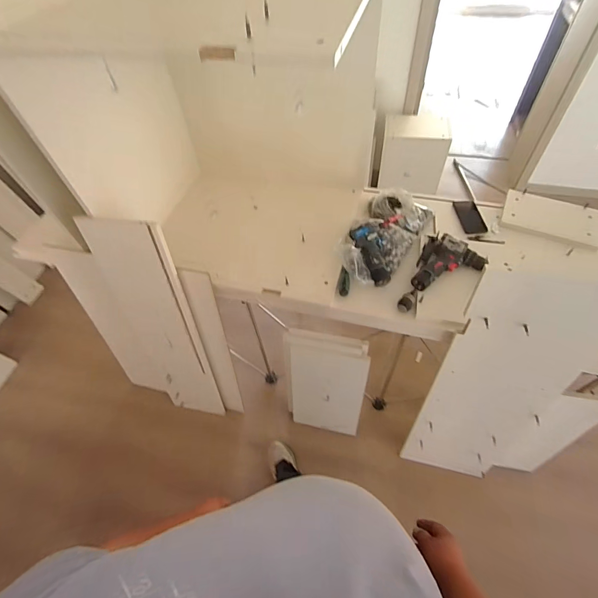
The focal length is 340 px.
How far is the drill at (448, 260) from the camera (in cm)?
99.3
